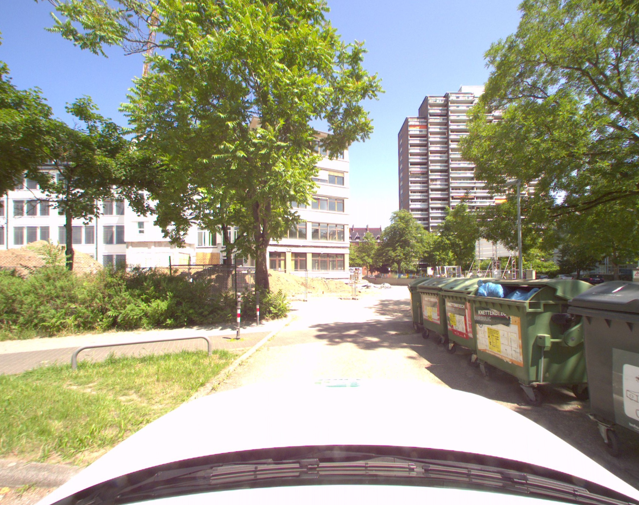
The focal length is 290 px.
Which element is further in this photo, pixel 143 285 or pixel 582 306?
pixel 143 285

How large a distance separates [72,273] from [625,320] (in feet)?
39.8

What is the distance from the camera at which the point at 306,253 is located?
39.4m

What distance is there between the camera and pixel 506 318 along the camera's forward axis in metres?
3.39

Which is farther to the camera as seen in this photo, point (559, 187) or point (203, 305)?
point (559, 187)

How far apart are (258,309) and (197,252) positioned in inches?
1470

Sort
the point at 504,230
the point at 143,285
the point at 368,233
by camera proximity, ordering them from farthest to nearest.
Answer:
the point at 368,233
the point at 504,230
the point at 143,285

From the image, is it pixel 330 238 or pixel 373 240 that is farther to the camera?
pixel 373 240

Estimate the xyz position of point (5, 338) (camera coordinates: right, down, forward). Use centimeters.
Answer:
(-711, 195, 679)

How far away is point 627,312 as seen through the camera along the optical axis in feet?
6.83

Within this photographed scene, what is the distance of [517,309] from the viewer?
3212 mm

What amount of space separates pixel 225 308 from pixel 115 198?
4868mm

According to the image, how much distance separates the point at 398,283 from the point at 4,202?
4226 cm

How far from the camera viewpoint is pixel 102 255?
43384 mm

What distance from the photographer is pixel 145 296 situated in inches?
345

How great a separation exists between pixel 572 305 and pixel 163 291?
9.52 metres

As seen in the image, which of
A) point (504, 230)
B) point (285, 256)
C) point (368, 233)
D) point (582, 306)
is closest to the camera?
point (582, 306)

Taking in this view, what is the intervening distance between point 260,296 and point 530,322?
27.1ft

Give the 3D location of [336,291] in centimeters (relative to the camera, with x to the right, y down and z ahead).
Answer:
(160, 351, 2616)

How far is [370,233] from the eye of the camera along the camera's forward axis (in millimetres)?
61158

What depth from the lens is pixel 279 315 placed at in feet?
32.7

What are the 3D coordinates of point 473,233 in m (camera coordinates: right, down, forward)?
(8.45, -1.01, 15.46)

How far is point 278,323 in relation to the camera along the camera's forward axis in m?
8.65
